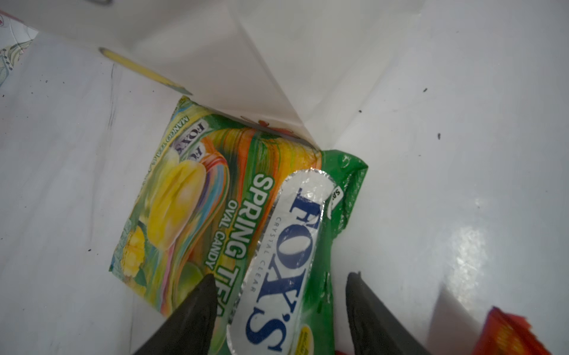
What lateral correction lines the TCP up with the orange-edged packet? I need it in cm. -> Right: 8.4 cm.
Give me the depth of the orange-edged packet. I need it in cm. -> Roughly 7.4 cm.
